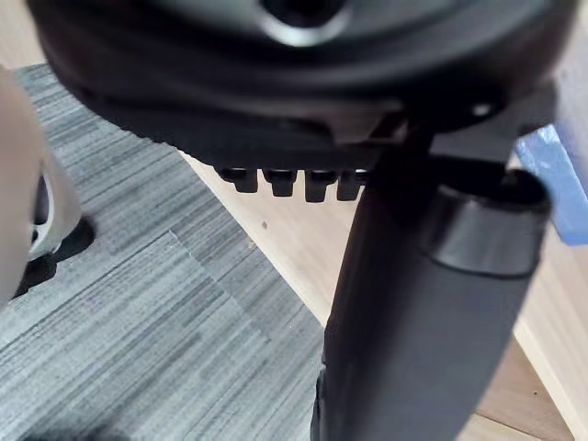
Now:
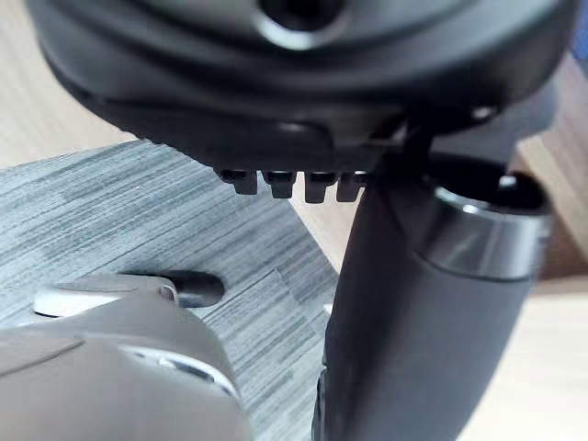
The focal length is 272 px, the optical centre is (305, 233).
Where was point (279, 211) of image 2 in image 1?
[169, 165]
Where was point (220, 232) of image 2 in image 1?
[93, 192]
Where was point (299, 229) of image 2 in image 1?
[196, 184]
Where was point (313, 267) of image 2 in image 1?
[215, 225]
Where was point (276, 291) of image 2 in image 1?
[172, 254]
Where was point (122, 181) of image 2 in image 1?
out of view
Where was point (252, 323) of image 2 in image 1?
[146, 290]
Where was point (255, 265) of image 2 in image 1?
[144, 227]
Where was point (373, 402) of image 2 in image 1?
on the gripper
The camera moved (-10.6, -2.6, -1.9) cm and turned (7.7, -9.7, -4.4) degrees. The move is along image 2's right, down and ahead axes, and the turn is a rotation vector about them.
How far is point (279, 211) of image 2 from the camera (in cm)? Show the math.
Match in image 1: (169, 165)
Lens distortion: small
Corrected for the turn = (169, 165) rotated by (-7.7, 9.7, 4.4) degrees = (229, 198)
Shift in x = 229 − 279 = -50 px
Pixels from centre = 229 − 305 = -76 px
Depth = (focal length × move right − pixels from centre × move ahead) / shift = (272 × (-10.6) − (-76) × (-1.9)) / (-50) = (-2883.2 − 144.4) / (-50) = -3027.6 / (-50) = 60.6 cm
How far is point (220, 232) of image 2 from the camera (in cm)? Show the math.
Match in image 1: (93, 192)
Lens distortion: small
Corrected for the turn = (93, 192) rotated by (-7.7, 9.7, 4.4) degrees = (163, 219)
Shift in x = 163 − 220 = -57 px
Pixels from centre = 163 − 305 = -142 px
Depth = (focal length × move right − pixels from centre × move ahead) / shift = (272 × (-10.6) − (-142) × (-1.9)) / (-57) = (-2883.2 − 269.8) / (-57) = -3153 / (-57) = 55.3 cm
